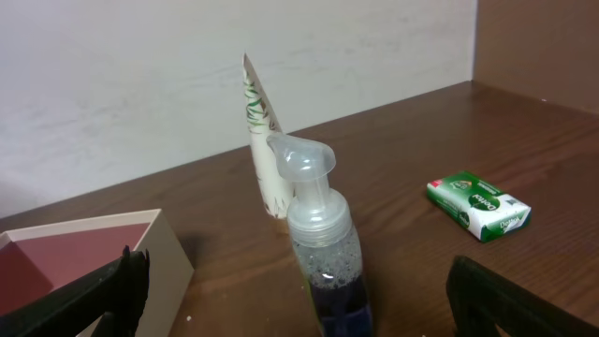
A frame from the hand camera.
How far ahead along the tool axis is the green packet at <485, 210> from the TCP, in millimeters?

184 millimeters

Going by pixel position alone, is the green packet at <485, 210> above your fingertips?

yes

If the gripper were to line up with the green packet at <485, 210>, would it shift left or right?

right

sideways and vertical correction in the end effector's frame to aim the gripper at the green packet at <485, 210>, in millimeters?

186 millimeters to the right; 92 millimeters down

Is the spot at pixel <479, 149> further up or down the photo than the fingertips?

up

